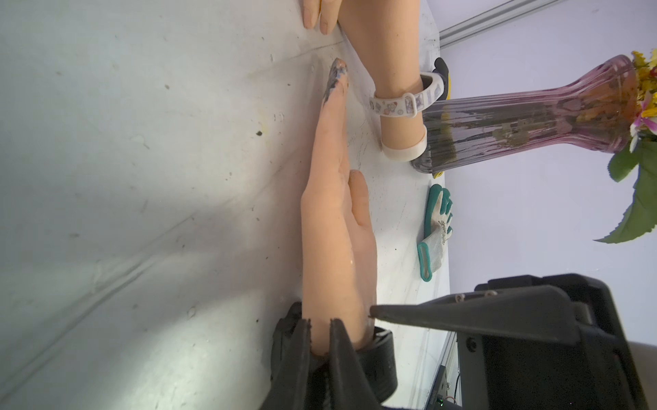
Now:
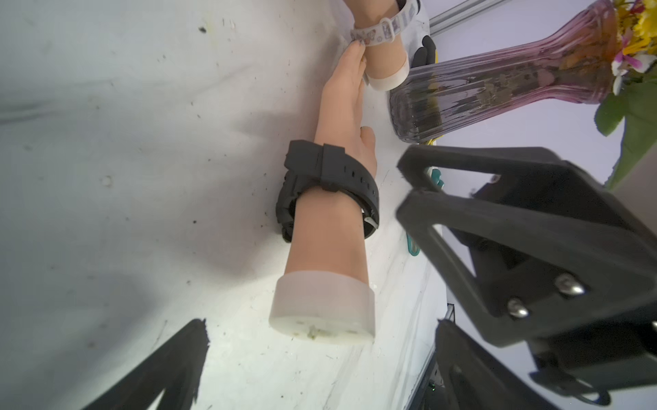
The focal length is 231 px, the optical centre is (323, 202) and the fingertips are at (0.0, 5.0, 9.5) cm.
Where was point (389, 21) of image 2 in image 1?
[412, 96]
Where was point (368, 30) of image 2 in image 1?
[388, 102]
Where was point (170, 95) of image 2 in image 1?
[236, 209]
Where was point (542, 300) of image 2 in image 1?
out of view
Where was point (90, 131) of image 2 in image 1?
[178, 270]
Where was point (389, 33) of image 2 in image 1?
[411, 108]
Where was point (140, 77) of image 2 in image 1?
[213, 202]
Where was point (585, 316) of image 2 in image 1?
out of view
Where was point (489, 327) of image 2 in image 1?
out of view
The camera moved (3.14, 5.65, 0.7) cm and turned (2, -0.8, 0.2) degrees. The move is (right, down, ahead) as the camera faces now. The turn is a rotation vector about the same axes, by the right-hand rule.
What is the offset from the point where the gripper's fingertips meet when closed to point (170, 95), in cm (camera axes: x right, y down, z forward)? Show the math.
Match in image 1: (236, 209)
Lens distortion: small
Corrected for the turn = (236, 209) rotated by (-2, 0.8, -0.2) degrees = (240, 217)
Disparity in y = 217 − 95 = 122 px
Pixels from centre = 217 − 202 = 15 px
Depth = (focal length × move down − pixels from centre × move ahead) / disparity = (231 × 5.65 − 15 × 0.7) / 122 = (1305.15 − 10.5) / 122 = 1294.65 / 122 = 10.6 cm
Right of the camera ≈ -7.0 cm
Down from the camera ≈ -4.6 cm
Offset = (right, down, depth) − fingertips = (-7.0, -4.6, 10.6) − (0.0, 5.0, 9.5) = (-7.0, -9.6, 1.1) cm
Between the fingers? no
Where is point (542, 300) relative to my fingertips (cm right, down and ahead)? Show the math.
Match in image 1: out of view, so can't triangulate
Estimated depth ≈ 9.3 cm
Right of the camera ≈ 8.9 cm
Down from the camera ≈ 3.8 cm
Offset = (right, down, depth) − fingertips = (8.9, 3.8, 9.3) − (0.0, 5.0, 9.5) = (8.9, -1.2, -0.2) cm
Between the fingers? no
